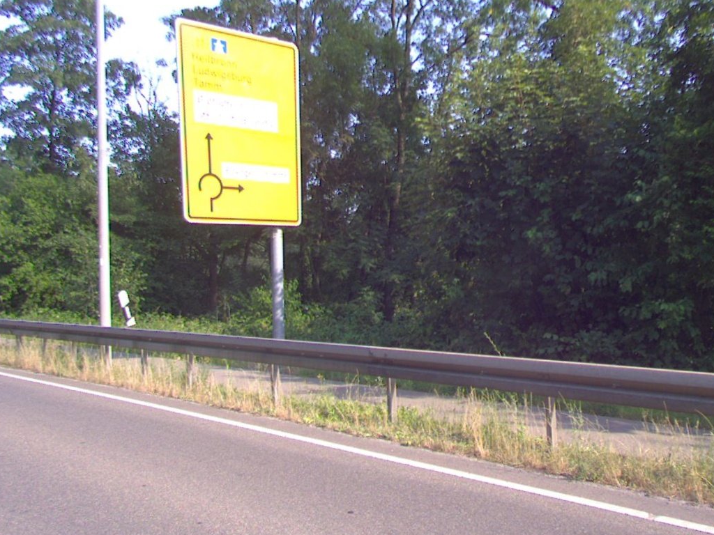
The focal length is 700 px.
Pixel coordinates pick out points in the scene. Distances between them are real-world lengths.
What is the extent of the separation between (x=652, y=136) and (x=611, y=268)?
1.95 meters

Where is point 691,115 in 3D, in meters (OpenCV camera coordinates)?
(4.16, -1.83, 8.37)

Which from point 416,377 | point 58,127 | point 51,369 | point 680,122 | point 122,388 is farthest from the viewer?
point 58,127

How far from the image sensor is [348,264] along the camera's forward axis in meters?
22.4

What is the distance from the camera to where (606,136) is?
949 centimetres

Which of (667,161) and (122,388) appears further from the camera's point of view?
(122,388)

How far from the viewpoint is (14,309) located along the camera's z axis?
94.9ft

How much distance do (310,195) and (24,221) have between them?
19.3m

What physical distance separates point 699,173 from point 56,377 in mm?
10221

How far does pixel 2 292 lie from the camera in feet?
90.9

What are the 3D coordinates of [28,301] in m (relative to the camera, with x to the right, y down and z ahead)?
(-12.06, 1.22, 26.71)

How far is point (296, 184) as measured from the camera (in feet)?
43.7

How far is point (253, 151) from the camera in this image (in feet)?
41.8

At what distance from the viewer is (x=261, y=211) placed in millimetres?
12783

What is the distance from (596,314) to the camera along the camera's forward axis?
11266mm

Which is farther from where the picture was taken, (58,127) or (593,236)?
(58,127)

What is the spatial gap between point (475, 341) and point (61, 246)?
2051 centimetres

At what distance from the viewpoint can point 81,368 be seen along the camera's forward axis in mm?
12289

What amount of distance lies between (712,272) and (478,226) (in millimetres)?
4165

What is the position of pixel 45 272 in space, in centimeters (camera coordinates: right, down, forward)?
(-1152, 21, 2687)

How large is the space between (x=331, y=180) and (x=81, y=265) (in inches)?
381

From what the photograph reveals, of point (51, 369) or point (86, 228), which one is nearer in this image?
point (51, 369)

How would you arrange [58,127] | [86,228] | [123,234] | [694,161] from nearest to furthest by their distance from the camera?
[694,161] → [86,228] → [123,234] → [58,127]
